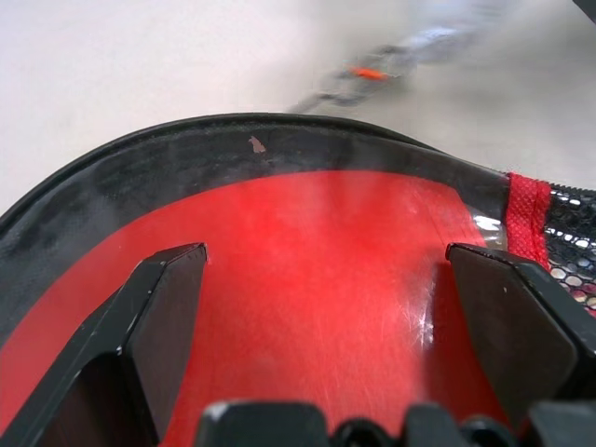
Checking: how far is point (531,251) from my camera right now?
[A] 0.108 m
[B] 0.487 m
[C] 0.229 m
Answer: [A] 0.108 m
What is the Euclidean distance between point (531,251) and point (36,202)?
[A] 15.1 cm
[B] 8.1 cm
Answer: [A] 15.1 cm
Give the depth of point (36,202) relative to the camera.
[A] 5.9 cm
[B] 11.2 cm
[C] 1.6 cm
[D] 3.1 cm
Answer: [B] 11.2 cm
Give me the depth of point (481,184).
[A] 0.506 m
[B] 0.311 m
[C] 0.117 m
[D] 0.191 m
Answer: [C] 0.117 m
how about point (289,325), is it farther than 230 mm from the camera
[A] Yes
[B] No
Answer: [B] No
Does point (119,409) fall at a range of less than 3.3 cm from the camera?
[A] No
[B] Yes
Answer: [A] No
